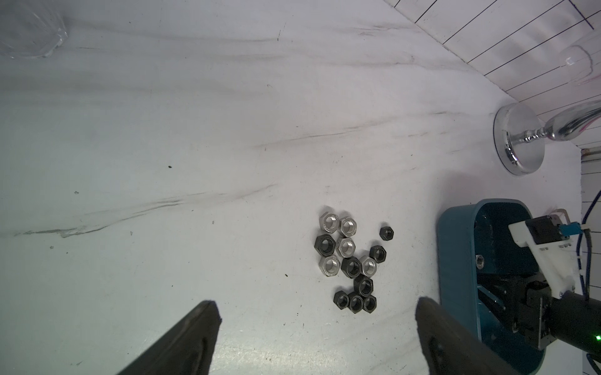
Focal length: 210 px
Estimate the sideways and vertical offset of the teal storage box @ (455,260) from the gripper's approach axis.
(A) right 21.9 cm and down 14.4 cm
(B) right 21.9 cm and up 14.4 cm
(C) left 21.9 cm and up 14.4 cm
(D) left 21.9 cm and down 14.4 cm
(A)
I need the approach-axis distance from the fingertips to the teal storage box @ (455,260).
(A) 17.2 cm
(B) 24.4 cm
(A)
